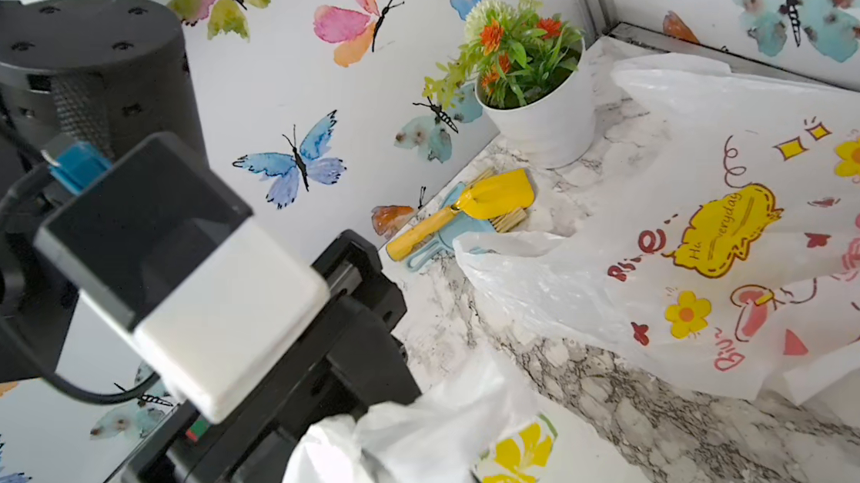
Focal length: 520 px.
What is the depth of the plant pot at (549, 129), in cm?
57.5
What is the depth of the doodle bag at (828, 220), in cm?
41.0
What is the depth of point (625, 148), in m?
0.59
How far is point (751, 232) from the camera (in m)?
0.40
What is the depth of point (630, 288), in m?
0.43
